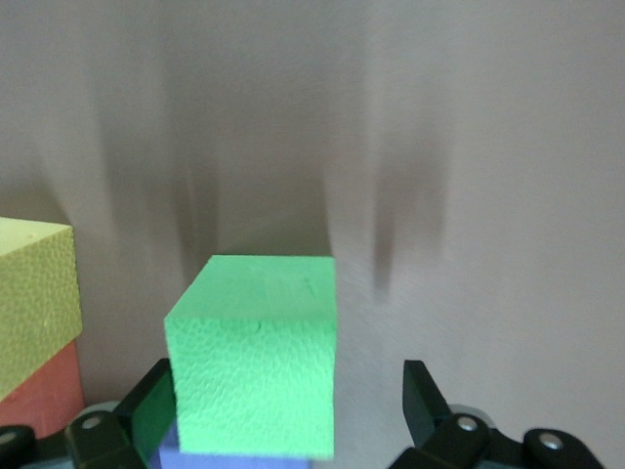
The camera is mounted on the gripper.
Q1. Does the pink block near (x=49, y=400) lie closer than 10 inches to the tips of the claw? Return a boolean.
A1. true

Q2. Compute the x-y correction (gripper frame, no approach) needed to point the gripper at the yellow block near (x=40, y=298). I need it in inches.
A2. left 4.5 inches, up 1.4 inches

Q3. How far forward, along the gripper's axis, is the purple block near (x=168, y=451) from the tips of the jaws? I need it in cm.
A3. ~4.0 centimetres

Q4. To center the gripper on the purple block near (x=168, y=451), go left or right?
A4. left

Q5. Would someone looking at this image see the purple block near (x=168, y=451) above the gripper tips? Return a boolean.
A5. false

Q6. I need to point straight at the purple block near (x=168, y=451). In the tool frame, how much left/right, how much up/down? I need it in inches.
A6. left 2.8 inches, down 2.4 inches

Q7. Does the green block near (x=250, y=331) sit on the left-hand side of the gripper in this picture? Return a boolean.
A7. true

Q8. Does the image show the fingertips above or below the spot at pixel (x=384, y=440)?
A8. above

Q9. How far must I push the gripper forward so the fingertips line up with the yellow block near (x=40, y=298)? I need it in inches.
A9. ~0.3 inches

